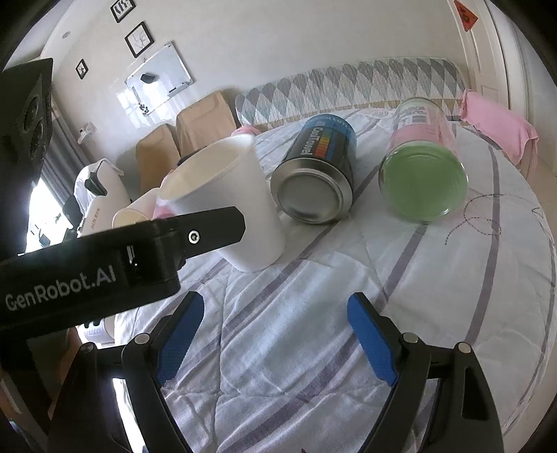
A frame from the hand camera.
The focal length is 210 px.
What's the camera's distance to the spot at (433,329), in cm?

8.1 cm

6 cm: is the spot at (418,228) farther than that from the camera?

Yes

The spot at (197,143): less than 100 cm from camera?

No

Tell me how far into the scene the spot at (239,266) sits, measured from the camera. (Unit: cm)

15.8 cm

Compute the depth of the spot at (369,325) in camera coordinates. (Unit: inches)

3.2 in

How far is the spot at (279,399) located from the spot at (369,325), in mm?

60 mm

